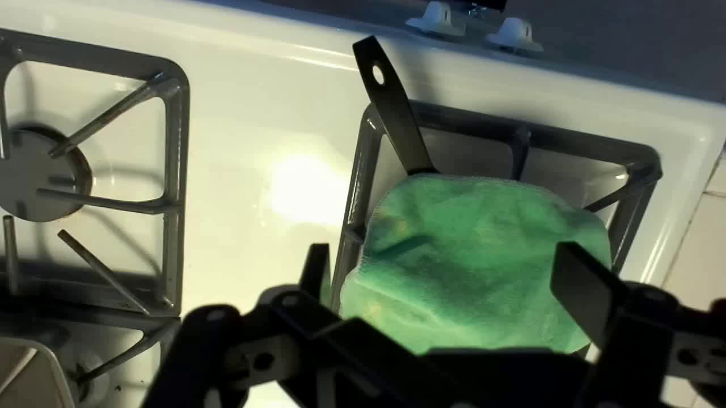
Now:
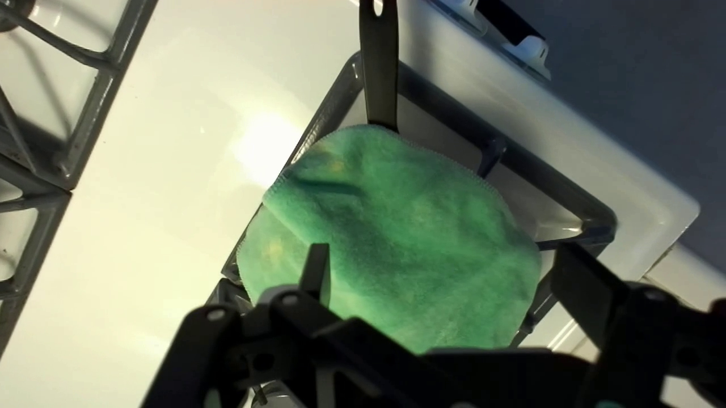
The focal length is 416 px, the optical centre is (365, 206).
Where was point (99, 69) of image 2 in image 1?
[164, 212]
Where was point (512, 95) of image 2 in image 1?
[517, 86]
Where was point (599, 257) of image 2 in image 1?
[654, 192]
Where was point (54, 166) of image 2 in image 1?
[159, 301]
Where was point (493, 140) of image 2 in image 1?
[517, 132]
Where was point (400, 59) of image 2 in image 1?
[409, 97]
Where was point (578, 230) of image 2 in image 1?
[625, 175]
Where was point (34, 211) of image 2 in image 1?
[158, 344]
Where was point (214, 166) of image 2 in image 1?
[285, 249]
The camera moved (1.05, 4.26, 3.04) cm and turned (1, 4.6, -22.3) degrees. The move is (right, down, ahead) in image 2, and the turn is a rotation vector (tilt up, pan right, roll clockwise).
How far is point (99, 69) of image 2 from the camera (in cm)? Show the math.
In image 1: (164, 212)
Lens distortion: small
With the camera's turn undone = (164, 212) rotated by (-1, -4.6, 22.3) degrees = (134, 133)
Shift in y = 133 - 69 = 64 px
Pixels from centre = 133 - 206 = -73 px
Depth = (focal length · move down - pixels from centre · move ahead) / shift = (416 · 4.26 - (-73) · 3.04) / 64 = (1772.16 - (-221.92)) / 64 = 1994.08 / 64 = 31.2 cm
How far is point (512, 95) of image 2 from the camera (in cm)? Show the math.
In image 1: (517, 86)
Lens distortion: small
With the camera's turn undone = (517, 86) rotated by (-1, -4.6, 22.3) degrees = (512, 155)
Shift in y = 155 - 95 = 60 px
Pixels from centre = 155 - 206 = -51 px
Depth = (focal length · move down - pixels from centre · move ahead) / shift = (416 · 4.26 - (-51) · 3.04) / 60 = (1772.16 - (-155.04)) / 60 = 1927.2 / 60 = 32.1 cm
